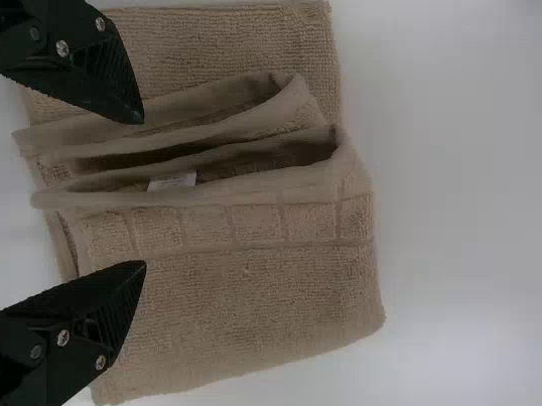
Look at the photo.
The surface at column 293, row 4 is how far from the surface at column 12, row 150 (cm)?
around 19.0 cm
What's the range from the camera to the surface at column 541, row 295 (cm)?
around 32.2 cm
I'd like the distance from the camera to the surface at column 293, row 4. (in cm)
around 23.8 cm
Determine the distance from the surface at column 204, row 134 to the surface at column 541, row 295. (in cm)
around 30.3 cm
